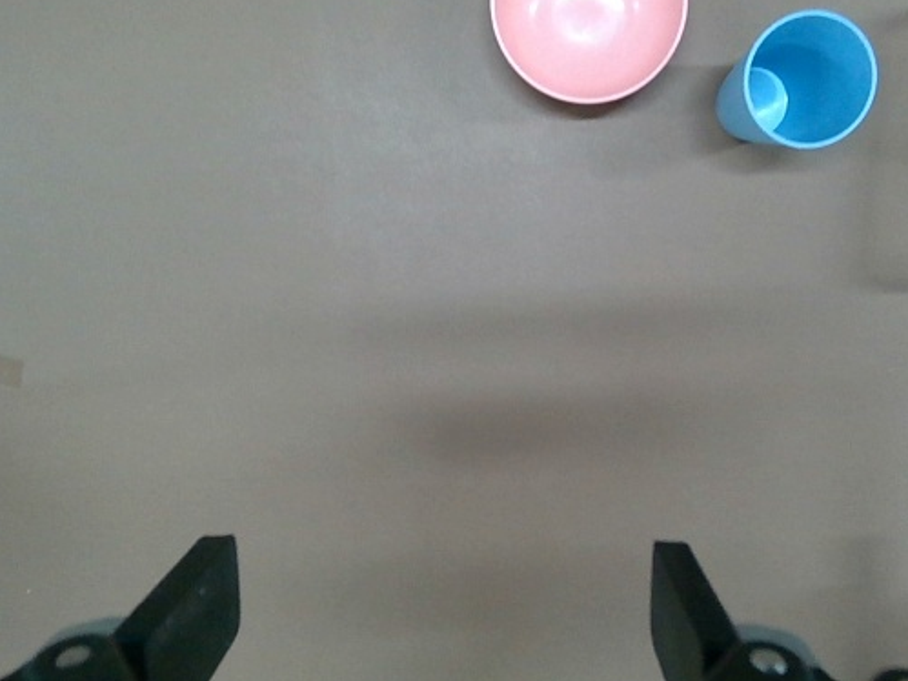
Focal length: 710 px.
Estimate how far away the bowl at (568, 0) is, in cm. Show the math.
Actual size ≈ 13.6 cm
Opposite edges: (490, 0), (686, 0)
Size in pixels = 686 - 490 = 196 px
Depth = focal length × actual size / size in pixels = 710 × 13.6 / 196 = 49.3 cm
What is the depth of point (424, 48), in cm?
53.7
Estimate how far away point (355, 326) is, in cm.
56.4
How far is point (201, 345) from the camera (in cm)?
56.7
